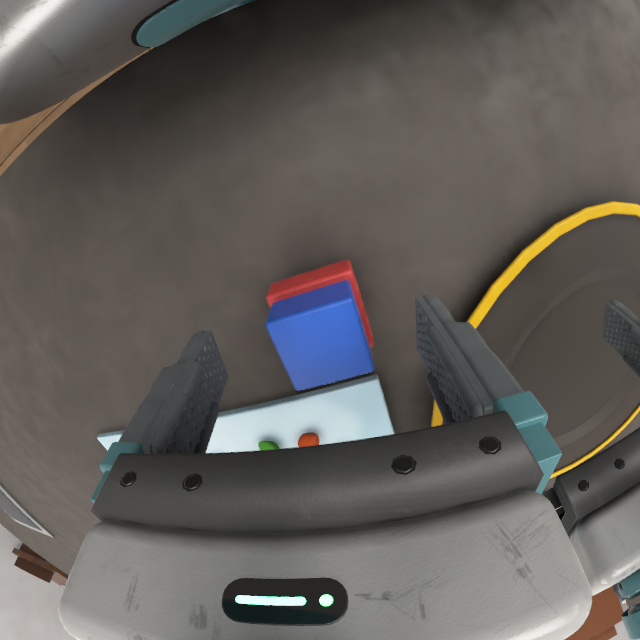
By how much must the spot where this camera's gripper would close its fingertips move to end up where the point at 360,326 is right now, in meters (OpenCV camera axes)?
(0.021, -0.006, 0.002)

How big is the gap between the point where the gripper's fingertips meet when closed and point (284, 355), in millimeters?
20

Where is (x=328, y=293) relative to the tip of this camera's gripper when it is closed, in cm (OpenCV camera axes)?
(0.6, -2.2, 0.8)

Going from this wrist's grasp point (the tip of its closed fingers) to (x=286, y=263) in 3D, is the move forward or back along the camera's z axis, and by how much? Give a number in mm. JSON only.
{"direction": "forward", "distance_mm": 52}

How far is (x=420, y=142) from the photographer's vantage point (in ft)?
0.553

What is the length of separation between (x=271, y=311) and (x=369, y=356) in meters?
0.054

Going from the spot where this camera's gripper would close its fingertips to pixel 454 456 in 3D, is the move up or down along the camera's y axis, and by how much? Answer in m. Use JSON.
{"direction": "down", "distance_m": 0.017}

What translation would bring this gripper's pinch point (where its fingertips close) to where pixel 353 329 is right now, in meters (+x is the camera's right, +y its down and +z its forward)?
(0.018, -0.005, 0.002)

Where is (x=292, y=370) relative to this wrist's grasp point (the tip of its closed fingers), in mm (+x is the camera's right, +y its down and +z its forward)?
(-12, 17, 14)

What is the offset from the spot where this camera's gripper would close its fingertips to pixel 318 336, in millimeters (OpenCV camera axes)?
(1, -1, 4)

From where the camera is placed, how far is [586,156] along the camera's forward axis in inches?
6.34

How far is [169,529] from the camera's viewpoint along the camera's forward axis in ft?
0.167

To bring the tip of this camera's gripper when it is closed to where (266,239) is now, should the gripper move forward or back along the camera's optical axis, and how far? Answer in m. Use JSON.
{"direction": "forward", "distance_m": 0.044}

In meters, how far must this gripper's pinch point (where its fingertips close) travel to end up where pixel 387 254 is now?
0.083

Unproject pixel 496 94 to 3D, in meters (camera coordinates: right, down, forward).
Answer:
(0.110, -0.140, 0.150)

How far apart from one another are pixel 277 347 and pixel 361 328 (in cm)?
4.2

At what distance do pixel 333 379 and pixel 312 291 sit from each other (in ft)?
0.155

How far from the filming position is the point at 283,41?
0.462 ft

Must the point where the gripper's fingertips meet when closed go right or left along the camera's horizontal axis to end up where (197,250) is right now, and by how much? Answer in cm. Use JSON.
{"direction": "left", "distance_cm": 7.8}

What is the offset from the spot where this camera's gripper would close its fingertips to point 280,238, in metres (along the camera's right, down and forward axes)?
(-0.022, -0.059, 0.044)
